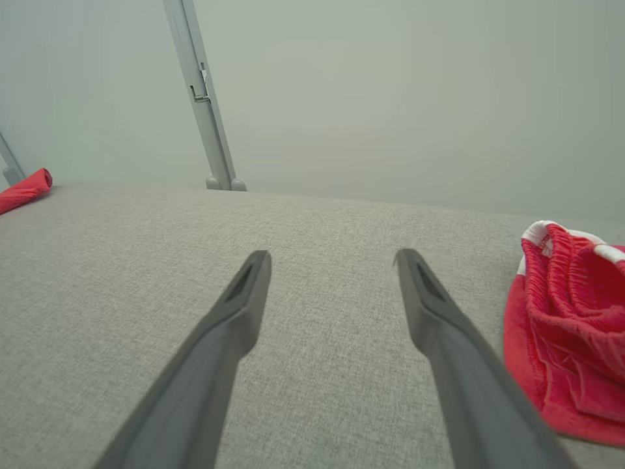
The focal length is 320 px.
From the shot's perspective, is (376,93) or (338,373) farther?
(376,93)

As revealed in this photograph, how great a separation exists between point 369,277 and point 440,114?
395mm

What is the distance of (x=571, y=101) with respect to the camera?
0.425 meters

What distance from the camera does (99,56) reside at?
28.67 inches

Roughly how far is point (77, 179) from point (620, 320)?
1.266m

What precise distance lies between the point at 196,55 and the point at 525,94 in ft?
1.947

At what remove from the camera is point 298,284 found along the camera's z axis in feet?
0.749

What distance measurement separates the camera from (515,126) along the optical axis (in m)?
0.471

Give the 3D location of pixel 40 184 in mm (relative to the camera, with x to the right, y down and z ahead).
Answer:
(-409, -75, 481)

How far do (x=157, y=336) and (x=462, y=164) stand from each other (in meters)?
0.518

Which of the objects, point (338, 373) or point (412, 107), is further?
point (412, 107)

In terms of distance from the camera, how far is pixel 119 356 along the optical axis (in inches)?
7.50

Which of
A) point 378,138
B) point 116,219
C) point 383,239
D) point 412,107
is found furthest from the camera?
point 378,138

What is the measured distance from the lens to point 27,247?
1.049 ft

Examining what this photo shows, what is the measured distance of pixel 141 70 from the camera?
704mm

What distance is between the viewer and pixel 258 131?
2.216 ft

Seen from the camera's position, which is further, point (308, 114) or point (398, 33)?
point (308, 114)

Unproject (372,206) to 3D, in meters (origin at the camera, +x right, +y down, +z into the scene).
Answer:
(0.063, -0.030, 0.337)

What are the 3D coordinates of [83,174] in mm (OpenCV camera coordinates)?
(-702, -185, 990)

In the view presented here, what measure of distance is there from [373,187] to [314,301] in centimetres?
45.6

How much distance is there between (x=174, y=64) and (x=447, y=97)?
543mm

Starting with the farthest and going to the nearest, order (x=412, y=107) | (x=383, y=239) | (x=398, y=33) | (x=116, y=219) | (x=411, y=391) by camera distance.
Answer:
(x=412, y=107) > (x=398, y=33) > (x=116, y=219) > (x=383, y=239) > (x=411, y=391)

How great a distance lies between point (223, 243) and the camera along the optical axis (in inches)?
11.27
